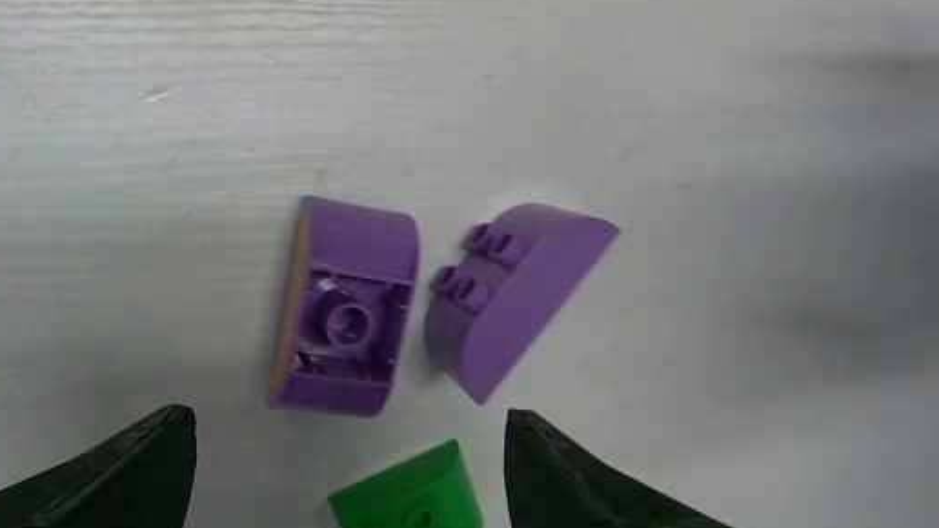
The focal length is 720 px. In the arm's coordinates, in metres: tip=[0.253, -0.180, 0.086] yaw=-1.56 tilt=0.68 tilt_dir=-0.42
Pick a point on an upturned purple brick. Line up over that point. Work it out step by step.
Upturned purple brick: pixel (344, 306)
Going straight down, the gripper lands at: (291, 352)
Offset right in the picture ≈ 0.014 m
Offset up in the picture ≈ 0.013 m
Picture right, in the arm's axes = (cos(yaw), sin(yaw)) = (cos(-1.56), sin(-1.56)) = (0.011, -1.000)
Picture up, in the arm's axes = (-sin(yaw), cos(yaw)) = (1.000, 0.011)
Move = offset right × picture right + offset up × picture up = 0.014 × (0.011, -1.000) + 0.013 × (1.000, 0.011) = (0.013, -0.014) m
Target = tip + move = (0.253, -0.180) + (0.013, -0.014) = (0.266, -0.194) m
Length of the move = √(0.013² + (-0.014)²) = 0.019 m
Already lined up (within 0.02 m)? 0.019 < 0.02, so yes
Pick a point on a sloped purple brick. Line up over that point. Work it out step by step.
Sloped purple brick: pixel (517, 290)
Going straight down, the gripper lands at: (291, 352)
Offset right in the picture ≈ 0.060 m
Offset up in the picture ≈ 0.017 m
Picture right, in the arm's axes = (cos(yaw), sin(yaw)) = (cos(-1.56), sin(-1.56)) = (0.011, -1.000)
Picture up, in the arm's axes = (-sin(yaw), cos(yaw)) = (1.000, 0.011)
Move = offset right × picture right + offset up × picture up = 0.060 × (0.011, -1.000) + 0.017 × (1.000, 0.011) = (0.018, -0.060) m
Target = tip + move = (0.253, -0.180) + (0.018, -0.060) = (0.271, -0.240) m
Length of the move = √(0.018² + (-0.060)²) = 0.063 m
Already lined up (within 0.02 m)? 0.063 ≥ 0.02, so no
